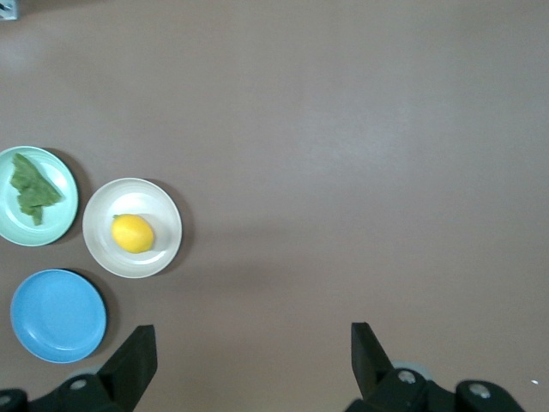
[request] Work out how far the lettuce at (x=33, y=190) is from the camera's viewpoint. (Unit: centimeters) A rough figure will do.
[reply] Looks like 66 cm.
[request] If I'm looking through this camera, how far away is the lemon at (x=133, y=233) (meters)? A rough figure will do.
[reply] Close to 0.61 m.
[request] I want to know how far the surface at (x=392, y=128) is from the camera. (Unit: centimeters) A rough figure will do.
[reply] The depth is 62 cm.
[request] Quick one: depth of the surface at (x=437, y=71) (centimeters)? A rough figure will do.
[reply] It's about 61 cm away.
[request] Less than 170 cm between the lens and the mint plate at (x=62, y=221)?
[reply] yes
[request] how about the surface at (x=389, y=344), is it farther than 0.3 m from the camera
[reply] yes
